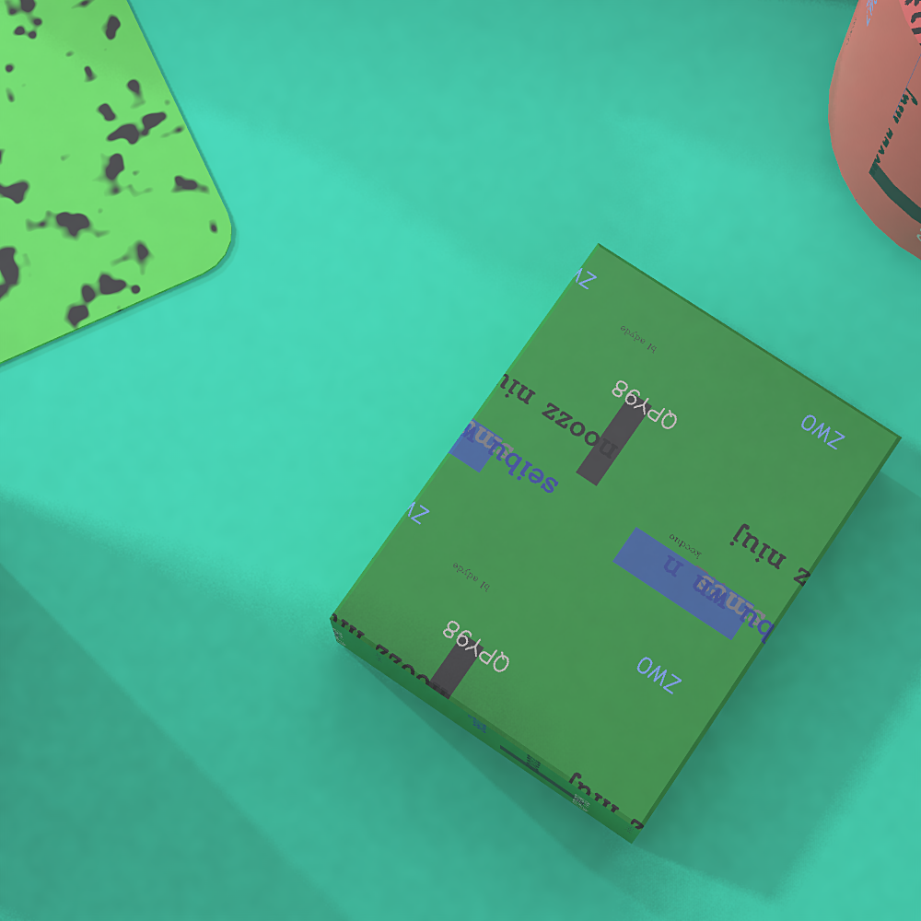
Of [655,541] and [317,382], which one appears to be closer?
[655,541]

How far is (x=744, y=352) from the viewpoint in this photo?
44.6cm

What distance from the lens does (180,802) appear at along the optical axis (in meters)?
0.449

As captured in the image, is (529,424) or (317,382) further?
(317,382)

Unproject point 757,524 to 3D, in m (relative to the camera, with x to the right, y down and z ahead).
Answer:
(0.057, 0.012, 0.437)

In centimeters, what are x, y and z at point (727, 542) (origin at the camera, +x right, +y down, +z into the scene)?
(5.1, 1.6, 43.6)

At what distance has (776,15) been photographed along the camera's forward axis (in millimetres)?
493

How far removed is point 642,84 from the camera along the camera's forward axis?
48.9cm

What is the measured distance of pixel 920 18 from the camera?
0.405m

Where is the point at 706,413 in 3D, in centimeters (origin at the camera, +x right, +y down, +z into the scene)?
(4.8, -0.9, 44.2)

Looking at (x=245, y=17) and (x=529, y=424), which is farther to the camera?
(x=245, y=17)

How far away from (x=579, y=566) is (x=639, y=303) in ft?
0.179

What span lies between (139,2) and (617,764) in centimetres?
19.8

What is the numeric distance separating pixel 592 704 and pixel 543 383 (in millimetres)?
64

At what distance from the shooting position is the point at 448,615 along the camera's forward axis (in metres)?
0.432

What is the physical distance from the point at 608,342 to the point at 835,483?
2.05 inches

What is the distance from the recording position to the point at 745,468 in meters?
0.440

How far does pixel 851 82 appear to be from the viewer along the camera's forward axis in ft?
1.485

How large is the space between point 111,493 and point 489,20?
0.431 ft

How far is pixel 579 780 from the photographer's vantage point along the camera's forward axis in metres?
0.424

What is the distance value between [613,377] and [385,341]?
2.16 inches
